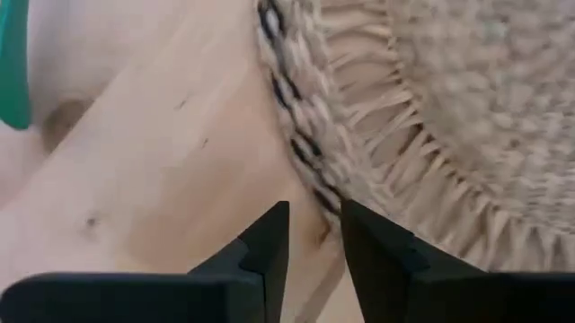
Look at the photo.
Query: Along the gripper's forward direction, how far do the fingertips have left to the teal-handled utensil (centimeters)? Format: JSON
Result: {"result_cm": 1.3}
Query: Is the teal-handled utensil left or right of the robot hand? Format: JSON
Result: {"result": "left"}
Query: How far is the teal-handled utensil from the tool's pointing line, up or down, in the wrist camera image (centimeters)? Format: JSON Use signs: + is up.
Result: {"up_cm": 4.1}
